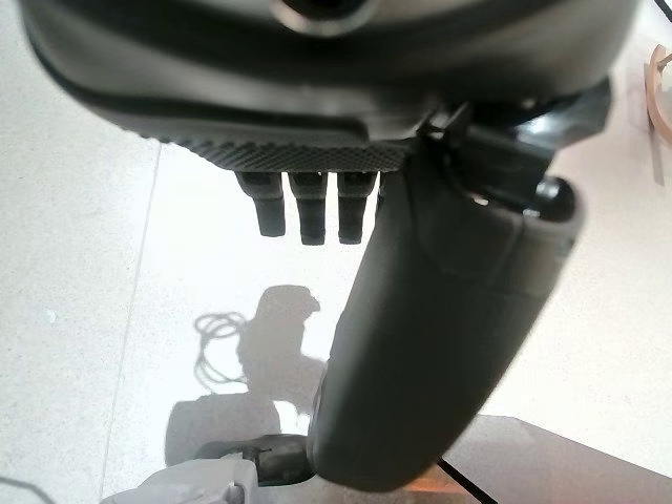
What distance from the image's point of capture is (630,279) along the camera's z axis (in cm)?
78.5

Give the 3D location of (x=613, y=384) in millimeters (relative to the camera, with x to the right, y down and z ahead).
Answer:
(562, 285, 710)

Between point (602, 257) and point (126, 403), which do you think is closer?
point (126, 403)

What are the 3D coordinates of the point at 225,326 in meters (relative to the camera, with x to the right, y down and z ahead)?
(-0.195, 0.126, 0.554)

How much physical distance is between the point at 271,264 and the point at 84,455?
0.367 meters

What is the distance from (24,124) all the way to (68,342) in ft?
1.222

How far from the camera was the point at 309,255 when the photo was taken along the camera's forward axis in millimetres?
624

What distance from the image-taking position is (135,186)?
581 millimetres

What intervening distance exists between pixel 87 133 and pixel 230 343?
1.437 ft

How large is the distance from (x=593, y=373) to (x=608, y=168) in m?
0.502

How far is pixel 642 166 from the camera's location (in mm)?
880

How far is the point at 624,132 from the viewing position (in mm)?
890

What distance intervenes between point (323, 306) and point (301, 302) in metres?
0.040

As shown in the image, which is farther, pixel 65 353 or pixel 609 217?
pixel 609 217

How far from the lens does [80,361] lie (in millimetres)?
492

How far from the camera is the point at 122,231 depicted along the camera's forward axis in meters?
0.555

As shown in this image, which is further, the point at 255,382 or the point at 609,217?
the point at 609,217

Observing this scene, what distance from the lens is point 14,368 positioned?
47.2 cm

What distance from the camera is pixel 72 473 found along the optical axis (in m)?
0.456

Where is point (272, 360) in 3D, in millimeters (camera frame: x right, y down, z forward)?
(-119, 184, 559)

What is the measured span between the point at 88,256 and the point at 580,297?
3.082 ft
